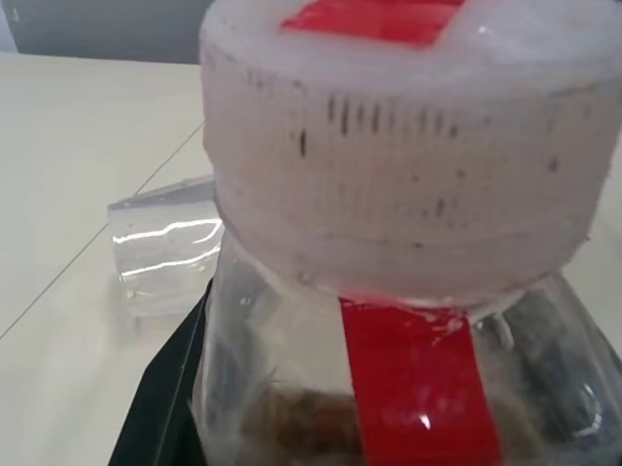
Distance of the white cap at <415, 123> from the lens (millimeters)? Leave out the unit.
63

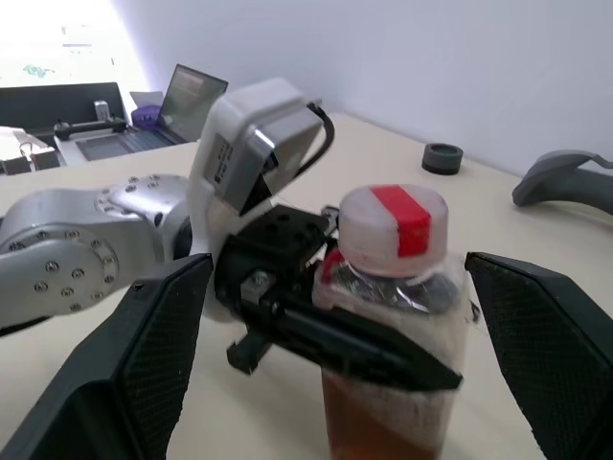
Distance of the white cap at <392, 225> from the lens (millimeters)? Leave out the unit.
116

